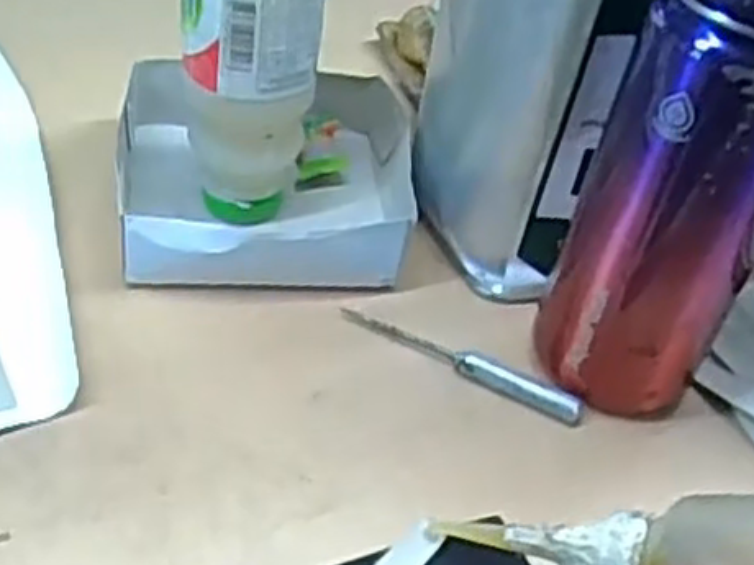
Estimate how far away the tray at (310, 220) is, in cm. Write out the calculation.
Opposite edges: (115, 168), (412, 168)
Physical size ≈ 14.9 cm
Size in the image = 412 − 115 = 297 px
Focal length ≈ 1110 px
Distance = focal length × physical size ÷ size in the image = 1110 × 14.9 ÷ 297 = 55.7 cm
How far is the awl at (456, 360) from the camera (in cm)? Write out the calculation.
Opposite edges: (340, 308), (582, 416)
Physical size ≈ 11.8 cm
Size in the image = √((582 − 340)² + (416 − 308)²) = 265 px
Distance = focal length × physical size ÷ size in the image = 1110 × 11.8 ÷ 265 = 49.4 cm
